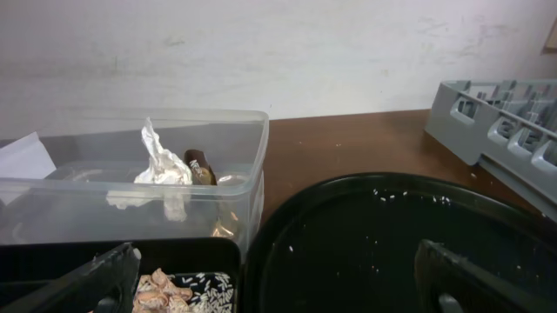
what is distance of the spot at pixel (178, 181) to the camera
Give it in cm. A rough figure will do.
35cm
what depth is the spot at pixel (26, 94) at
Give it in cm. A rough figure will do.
51cm
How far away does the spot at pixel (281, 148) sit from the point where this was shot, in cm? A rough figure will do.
52cm
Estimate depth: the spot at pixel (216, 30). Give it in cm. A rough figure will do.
53cm
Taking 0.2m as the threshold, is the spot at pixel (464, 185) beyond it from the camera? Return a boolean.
true
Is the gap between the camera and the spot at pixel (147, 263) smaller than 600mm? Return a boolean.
true
